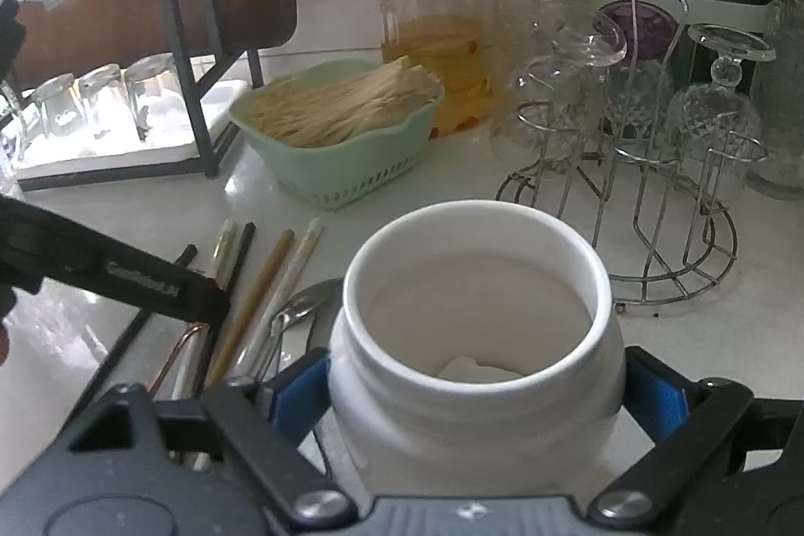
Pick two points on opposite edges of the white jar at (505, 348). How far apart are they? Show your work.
True size: about 6.6 cm
Opposite edges: (330, 348), (622, 348)
Size in the image = 622 - 330 = 292 px
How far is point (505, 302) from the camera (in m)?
0.147
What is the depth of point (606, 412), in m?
0.108
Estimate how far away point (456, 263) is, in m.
0.143
